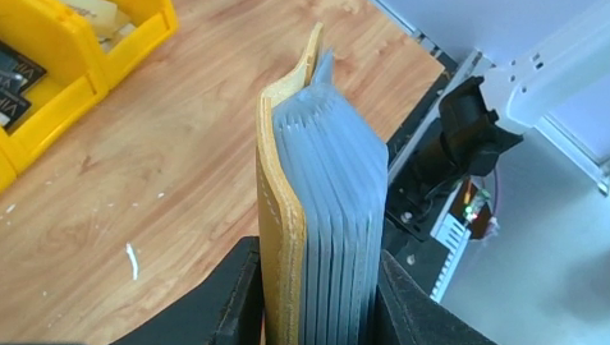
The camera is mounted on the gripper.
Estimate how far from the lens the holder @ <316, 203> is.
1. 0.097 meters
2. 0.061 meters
1. 0.097 meters
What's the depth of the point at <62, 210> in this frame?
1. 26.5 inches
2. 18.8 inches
2. 18.8 inches
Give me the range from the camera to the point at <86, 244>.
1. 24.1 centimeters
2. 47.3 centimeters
2. 47.3 centimeters
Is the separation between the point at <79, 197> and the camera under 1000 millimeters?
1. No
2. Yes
2. Yes
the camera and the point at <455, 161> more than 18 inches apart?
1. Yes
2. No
1. Yes
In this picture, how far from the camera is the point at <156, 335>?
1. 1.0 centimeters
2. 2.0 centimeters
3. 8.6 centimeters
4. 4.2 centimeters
3. 8.6 centimeters
